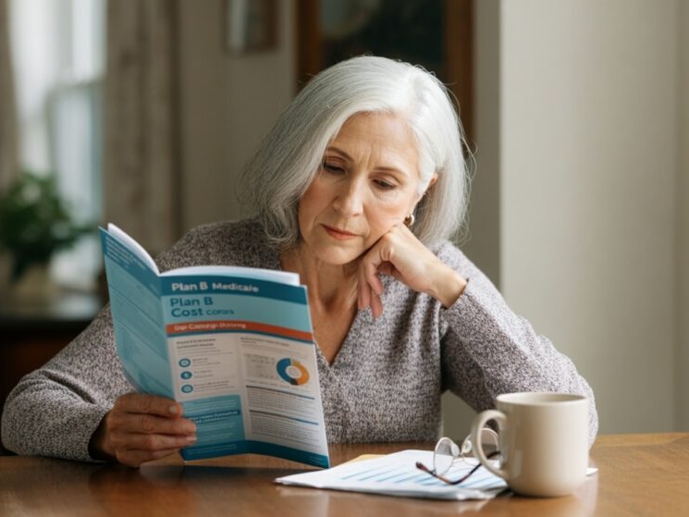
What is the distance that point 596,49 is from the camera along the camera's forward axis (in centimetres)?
235

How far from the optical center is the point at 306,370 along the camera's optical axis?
1265mm

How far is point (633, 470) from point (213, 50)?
311 cm

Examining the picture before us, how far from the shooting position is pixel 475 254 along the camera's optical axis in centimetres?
248

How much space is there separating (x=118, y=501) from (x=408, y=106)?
76 centimetres

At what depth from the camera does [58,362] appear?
158 cm

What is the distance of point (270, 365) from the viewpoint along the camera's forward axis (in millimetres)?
1279

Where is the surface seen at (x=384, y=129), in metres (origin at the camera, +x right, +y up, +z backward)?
(0.06, 0.19, -1.64)

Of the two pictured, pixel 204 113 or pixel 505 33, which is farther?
pixel 204 113

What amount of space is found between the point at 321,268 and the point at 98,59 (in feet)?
11.2

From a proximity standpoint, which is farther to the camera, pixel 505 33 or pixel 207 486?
pixel 505 33

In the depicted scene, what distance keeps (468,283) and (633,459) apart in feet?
1.16

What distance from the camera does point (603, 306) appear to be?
240 centimetres

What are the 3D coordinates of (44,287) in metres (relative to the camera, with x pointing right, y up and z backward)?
(-1.10, -0.10, -4.06)

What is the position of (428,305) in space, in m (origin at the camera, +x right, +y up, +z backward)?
(0.13, -0.08, -1.79)

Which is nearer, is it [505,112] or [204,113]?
[505,112]

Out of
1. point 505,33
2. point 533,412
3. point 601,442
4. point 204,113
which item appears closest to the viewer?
point 533,412

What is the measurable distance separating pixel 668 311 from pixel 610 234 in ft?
0.70

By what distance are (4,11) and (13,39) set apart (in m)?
0.13

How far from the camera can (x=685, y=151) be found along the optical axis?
2.36 meters

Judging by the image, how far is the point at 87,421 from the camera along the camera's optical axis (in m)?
1.41

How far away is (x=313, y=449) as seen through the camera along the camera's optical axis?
4.37ft

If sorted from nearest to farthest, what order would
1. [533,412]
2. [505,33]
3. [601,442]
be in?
[533,412] < [601,442] < [505,33]
